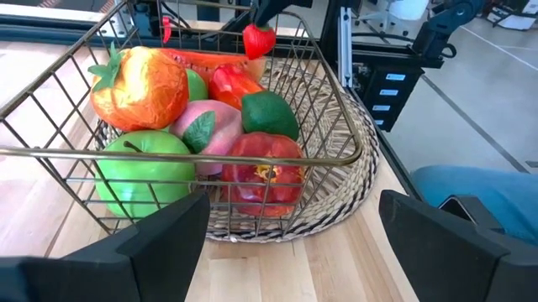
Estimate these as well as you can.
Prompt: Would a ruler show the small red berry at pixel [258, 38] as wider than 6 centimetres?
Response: No.

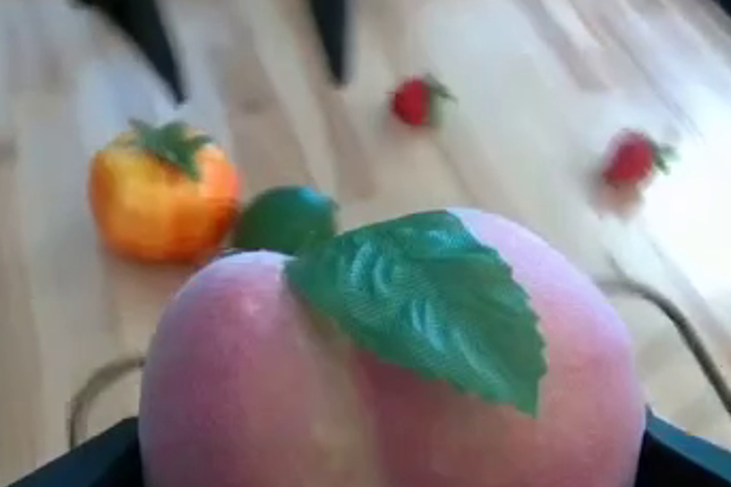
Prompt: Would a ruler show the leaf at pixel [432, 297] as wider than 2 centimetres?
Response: Yes.

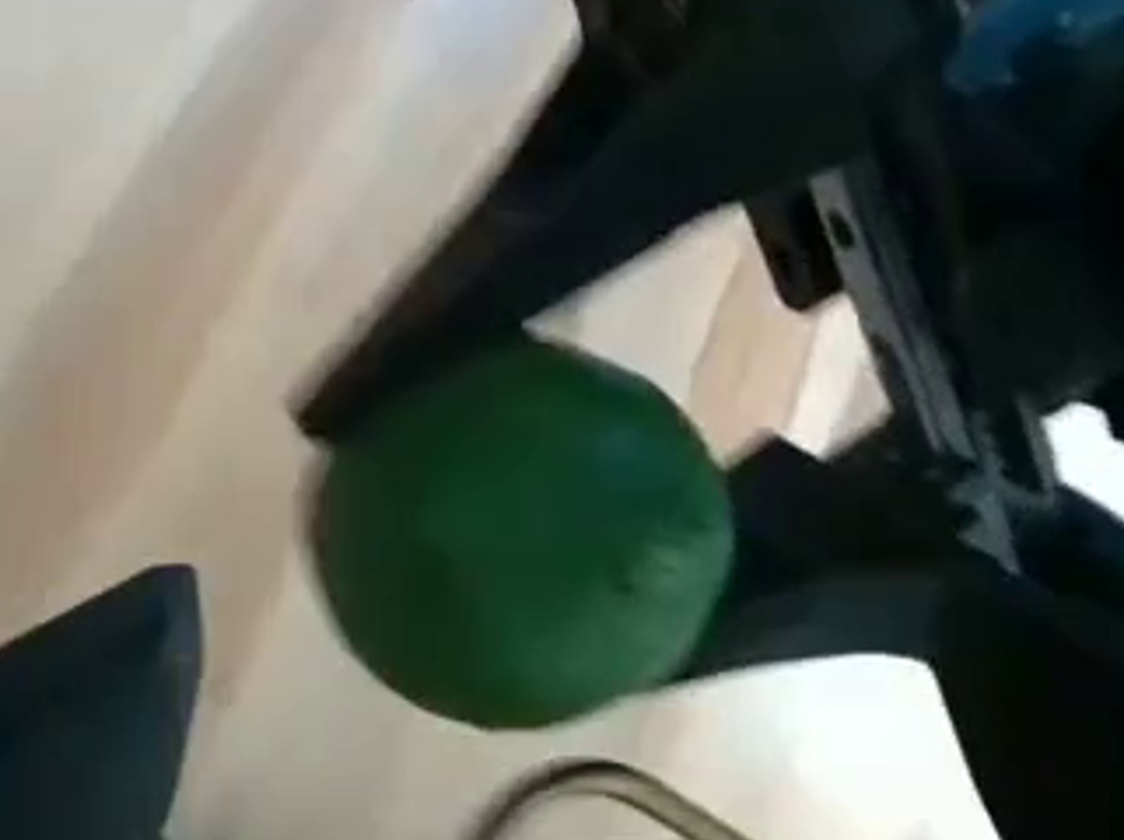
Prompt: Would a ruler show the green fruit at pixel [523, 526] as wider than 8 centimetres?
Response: No.

